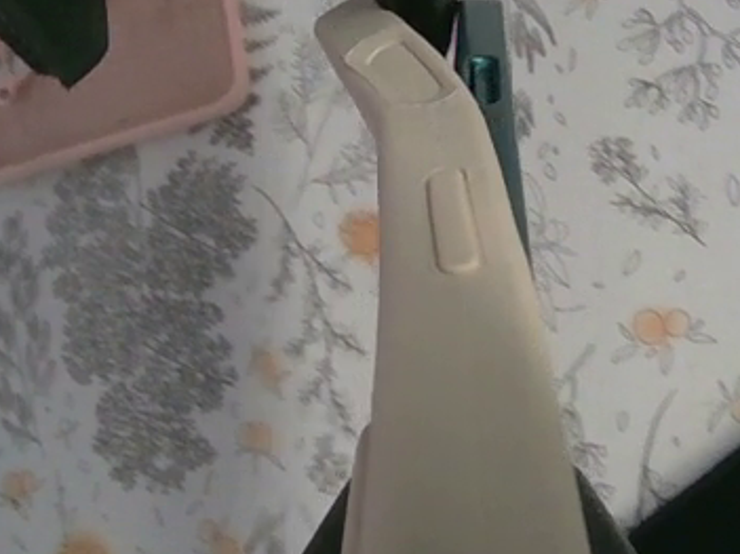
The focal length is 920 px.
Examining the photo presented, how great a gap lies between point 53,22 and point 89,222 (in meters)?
0.273

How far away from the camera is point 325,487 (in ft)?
1.213

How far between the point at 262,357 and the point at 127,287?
0.073 m

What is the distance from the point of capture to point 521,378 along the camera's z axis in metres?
0.072

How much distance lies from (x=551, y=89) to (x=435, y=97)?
0.260 meters

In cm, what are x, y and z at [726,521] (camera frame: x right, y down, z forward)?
(12.0, 8.2, 30.6)

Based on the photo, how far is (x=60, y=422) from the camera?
417 millimetres

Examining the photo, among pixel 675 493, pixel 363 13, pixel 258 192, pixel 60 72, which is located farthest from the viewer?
pixel 258 192

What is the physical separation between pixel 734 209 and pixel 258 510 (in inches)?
8.63

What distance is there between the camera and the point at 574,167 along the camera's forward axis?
0.344 m

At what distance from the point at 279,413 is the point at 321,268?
0.061m

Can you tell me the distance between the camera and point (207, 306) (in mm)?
396

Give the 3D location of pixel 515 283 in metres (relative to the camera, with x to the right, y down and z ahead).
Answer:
(0.013, 0.000, 0.079)

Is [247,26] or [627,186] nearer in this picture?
[627,186]

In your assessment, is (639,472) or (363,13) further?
(639,472)

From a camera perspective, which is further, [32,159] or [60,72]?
[32,159]

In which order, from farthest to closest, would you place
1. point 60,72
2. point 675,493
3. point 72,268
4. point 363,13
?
point 72,268
point 675,493
point 60,72
point 363,13

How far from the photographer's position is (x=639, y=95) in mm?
336

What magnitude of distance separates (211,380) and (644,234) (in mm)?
186

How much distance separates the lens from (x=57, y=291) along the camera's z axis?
42.4cm

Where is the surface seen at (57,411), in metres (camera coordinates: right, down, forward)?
(-0.135, 0.058, 0.418)

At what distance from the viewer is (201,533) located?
1.271ft

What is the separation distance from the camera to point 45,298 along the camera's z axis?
16.80 inches
